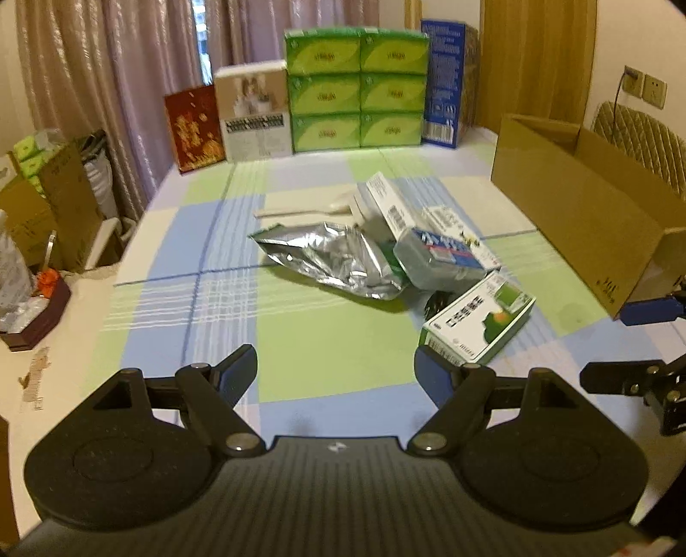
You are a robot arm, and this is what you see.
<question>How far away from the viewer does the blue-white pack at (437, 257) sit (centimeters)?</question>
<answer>26.0 centimeters</answer>
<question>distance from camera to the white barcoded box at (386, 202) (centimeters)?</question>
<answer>34.8 centimeters</answer>
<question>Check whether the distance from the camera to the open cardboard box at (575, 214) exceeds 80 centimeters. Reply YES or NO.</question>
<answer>NO</answer>
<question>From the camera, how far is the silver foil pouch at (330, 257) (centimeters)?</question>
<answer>32.8 centimeters</answer>
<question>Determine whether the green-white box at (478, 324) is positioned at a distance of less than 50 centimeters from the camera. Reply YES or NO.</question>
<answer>YES</answer>
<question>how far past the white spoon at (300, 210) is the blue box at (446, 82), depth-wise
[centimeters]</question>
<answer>8.8 centimeters</answer>
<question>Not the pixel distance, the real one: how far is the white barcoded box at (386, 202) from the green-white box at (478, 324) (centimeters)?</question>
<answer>17.0 centimeters</answer>
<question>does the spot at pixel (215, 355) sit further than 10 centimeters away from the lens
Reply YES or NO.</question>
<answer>YES</answer>
